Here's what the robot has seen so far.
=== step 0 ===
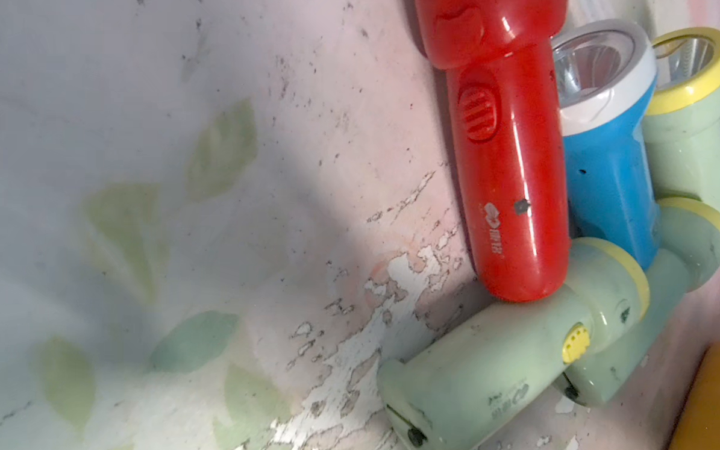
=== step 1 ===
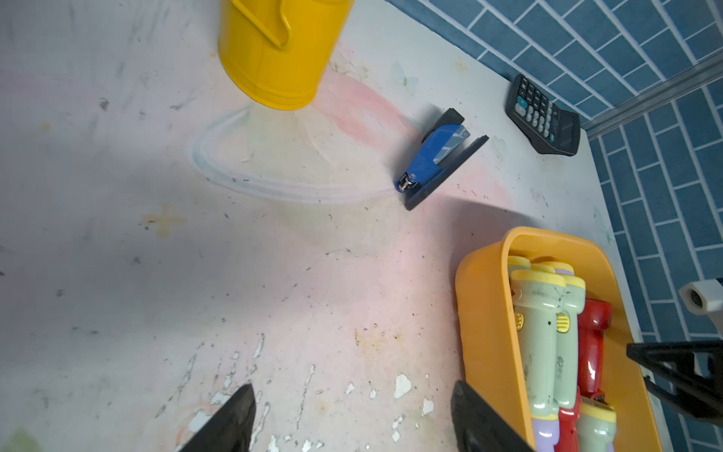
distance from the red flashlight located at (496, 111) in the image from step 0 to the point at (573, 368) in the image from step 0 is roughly 5.2 inches
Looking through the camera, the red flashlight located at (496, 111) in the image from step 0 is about 5.3 inches away.
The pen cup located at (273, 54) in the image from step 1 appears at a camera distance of 7.3 inches.
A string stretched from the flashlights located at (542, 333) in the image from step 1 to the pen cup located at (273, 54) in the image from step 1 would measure 13.3 inches.
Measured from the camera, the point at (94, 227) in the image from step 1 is 6.2 inches away.
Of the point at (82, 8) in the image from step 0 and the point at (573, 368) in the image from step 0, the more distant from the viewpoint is the point at (573, 368) in the image from step 0.
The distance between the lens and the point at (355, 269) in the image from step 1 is 9.3 inches.
